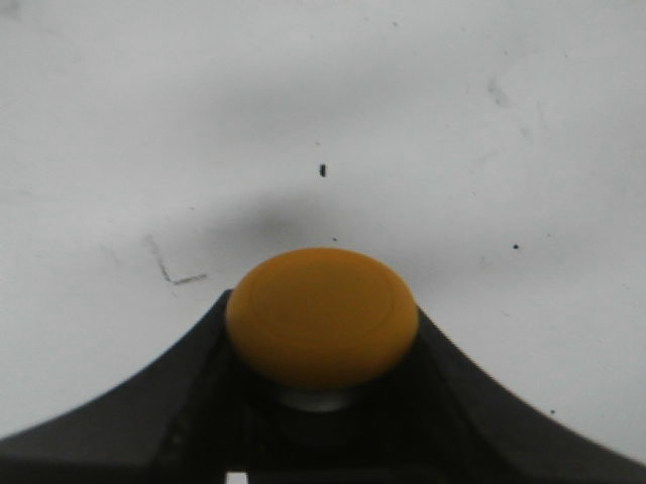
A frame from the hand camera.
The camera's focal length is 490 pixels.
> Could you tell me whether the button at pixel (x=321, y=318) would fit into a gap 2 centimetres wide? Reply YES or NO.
NO.
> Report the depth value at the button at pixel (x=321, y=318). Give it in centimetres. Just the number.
9.4
